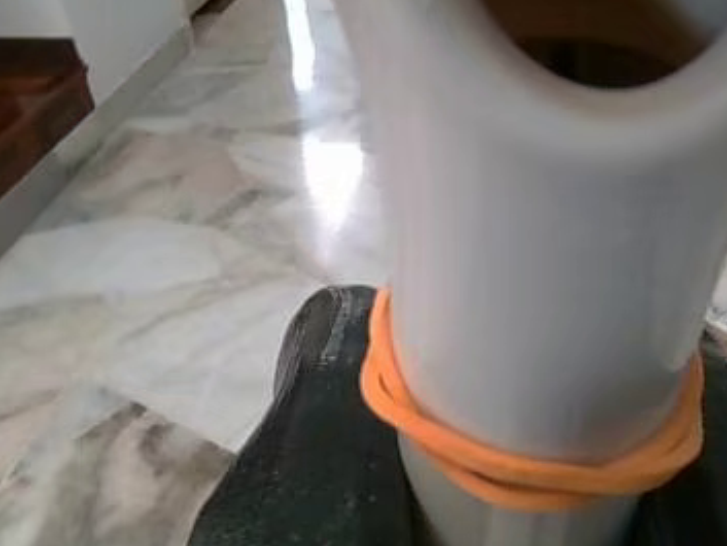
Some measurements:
Question: please estimate depth for the surface at (550, 518)
In cm, please. Digits only.
Answer: 6.1

Question: Which has the lower depth value, the surface at (614, 520) or the surface at (25, 472)?
Answer: surface at (614, 520)

Question: How do the surface at (128, 466) and the surface at (443, 516) compare, which is closer to the camera?
Answer: surface at (443, 516)

Question: If you stretched a string from the surface at (550, 518) straight to the surface at (631, 235), how long would it be in cm? Digits only.
Answer: 2.2

Question: The surface at (631, 235) — depth in cm? Digits only.
Answer: 6.1

Question: Find the distance between the surface at (359, 464) and the camera. In cm, please. Digits only.
Answer: 6.4

